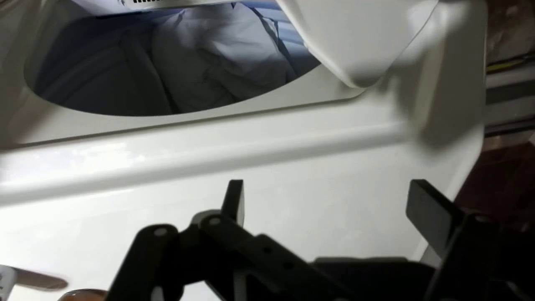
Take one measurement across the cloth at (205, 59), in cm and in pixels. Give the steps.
Real span ~ 30.6 cm
Edges: (162, 79), (267, 31)
Span in pixels = sqrt((267 - 162)**2 + (79 - 31)**2) = 115 px
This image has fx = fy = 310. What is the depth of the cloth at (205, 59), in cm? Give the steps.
Depth = focal length * real span / span in pixels = 310 * 30.6 / 115 = 82.5 cm
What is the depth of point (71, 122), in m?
0.36
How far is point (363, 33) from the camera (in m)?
0.25
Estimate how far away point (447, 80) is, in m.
0.33
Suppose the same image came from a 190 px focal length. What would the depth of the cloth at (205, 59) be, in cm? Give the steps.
Depth = focal length * real span / span in pixels = 190 * 30.6 / 115 = 50.6 cm
